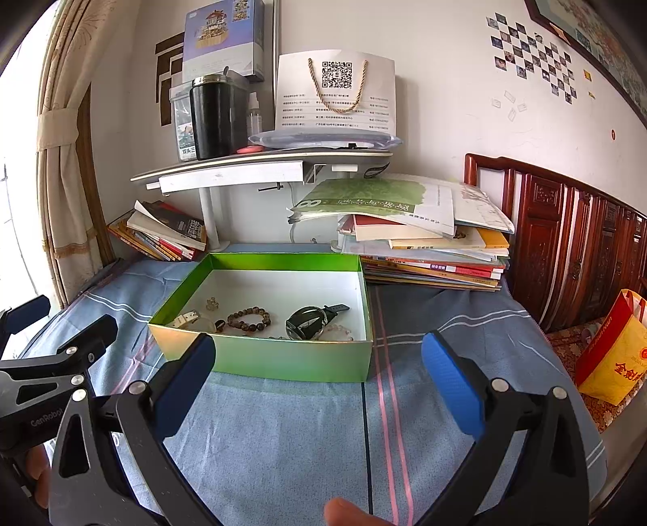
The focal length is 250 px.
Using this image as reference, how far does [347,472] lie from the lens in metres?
0.171

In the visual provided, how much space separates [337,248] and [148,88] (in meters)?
0.754

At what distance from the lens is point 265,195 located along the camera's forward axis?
2.051 feet

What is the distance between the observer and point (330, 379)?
10.60 inches

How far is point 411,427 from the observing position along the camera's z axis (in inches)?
8.21

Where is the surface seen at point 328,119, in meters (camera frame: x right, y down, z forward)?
(0.017, -0.275, 0.421)

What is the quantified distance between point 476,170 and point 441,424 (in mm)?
586

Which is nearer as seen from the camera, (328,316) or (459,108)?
(328,316)

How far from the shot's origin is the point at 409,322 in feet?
1.157

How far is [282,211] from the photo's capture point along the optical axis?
64.4 centimetres

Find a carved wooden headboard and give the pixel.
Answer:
(566, 243)

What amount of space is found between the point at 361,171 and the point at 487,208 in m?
0.277

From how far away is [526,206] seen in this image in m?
0.526

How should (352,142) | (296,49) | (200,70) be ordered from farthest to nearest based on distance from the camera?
(296,49) > (200,70) > (352,142)

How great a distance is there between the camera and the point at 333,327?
1.161 ft

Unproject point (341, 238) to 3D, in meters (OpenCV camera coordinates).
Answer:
(0.050, -0.057, 0.587)

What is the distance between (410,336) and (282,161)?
0.989ft

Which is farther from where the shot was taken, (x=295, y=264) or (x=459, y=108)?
(x=459, y=108)
